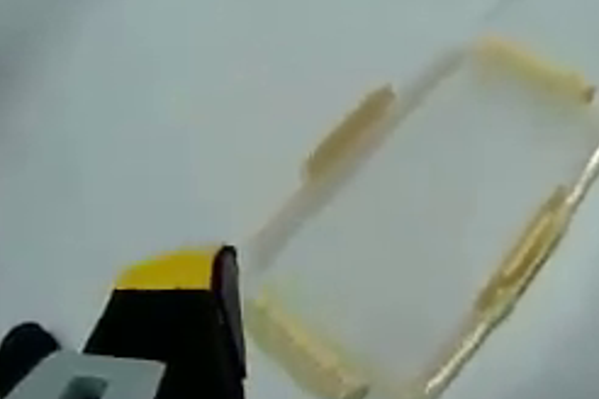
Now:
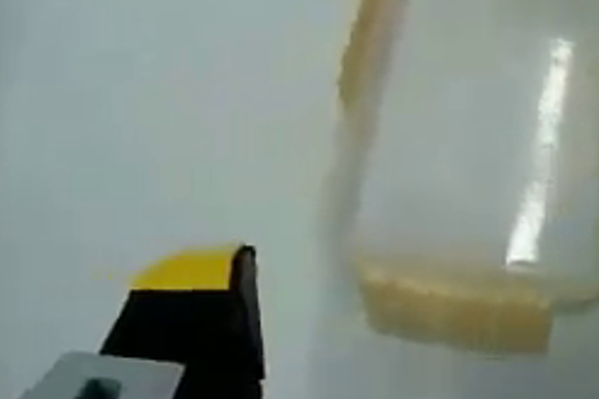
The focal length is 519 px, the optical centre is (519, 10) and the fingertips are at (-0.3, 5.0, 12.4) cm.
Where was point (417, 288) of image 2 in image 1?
[294, 335]
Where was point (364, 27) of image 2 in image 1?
[347, 134]
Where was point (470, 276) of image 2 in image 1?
[327, 344]
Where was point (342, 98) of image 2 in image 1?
[309, 173]
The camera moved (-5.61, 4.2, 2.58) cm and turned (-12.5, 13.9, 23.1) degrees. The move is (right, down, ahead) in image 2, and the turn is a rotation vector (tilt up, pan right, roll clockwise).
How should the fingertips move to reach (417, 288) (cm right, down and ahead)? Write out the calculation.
Match in image 1: (294, 335)
Lens distortion: too large to triangulate
Depth ≈ 16.0 cm
Right of the camera ≈ -3.6 cm
Down from the camera ≈ 9.7 cm
From the fingertips = (right, down, depth) − fingertips = (-3.6, 9.7, 16.0) − (-0.3, 5.0, 12.4) = (-3.3, 4.7, 3.6) cm
Between the fingers? no
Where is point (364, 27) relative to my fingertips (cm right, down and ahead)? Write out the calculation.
Match in image 1: (347, 134)
Lens distortion: large, but it mostly cancels out here
Without the rotation = (347, 134) rotated by (12.5, -13.9, -23.1) degrees = (253, 114)
Disparity in x = 253 − 364 = -111 px
Pixels from centre = 253 − 519 = -266 px
Depth = (focal length × move right − pixels from centre × move ahead) ÷ disparity = (519 × (-5.61) − (-266) × 2.58) ÷ (-111) = (-2911.59 − (-686.28)) ÷ (-111) = -2225.31 ÷ (-111) = 20.0 cm
Right of the camera ≈ -6.2 cm
Down from the camera ≈ 0.7 cm
From the fingertips = (right, down, depth) − fingertips = (-6.2, 0.7, 20.0) − (-0.3, 5.0, 12.4) = (-5.9, -4.3, 7.6) cm
Between the fingers? no
